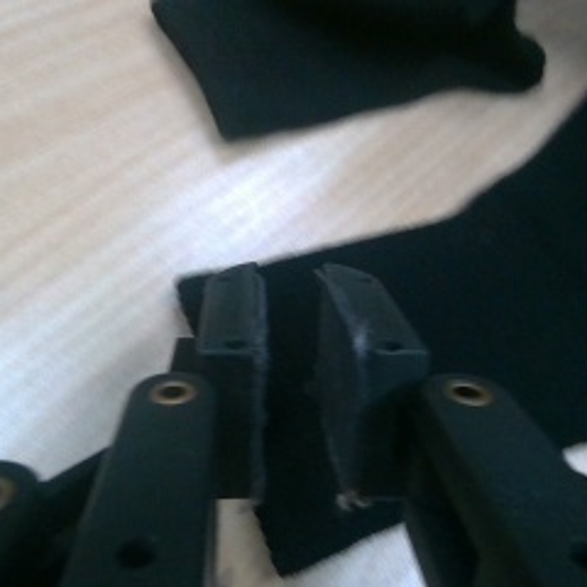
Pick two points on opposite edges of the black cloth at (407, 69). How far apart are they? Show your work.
True size ≈ 13.1 cm
Endpoints: (191, 69), (541, 69)
Size in the image = 541 - 191 = 350 px
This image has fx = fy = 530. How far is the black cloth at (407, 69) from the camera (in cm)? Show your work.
Depth = focal length * true size / size in the image = 530 * 13.1 / 350 = 19.8 cm
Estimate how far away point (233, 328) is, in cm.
7.7
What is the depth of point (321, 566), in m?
0.118
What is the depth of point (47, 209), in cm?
15.6
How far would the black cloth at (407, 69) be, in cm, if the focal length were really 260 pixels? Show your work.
Depth = focal length * true size / size in the image = 260 * 13.1 / 350 = 9.7 cm
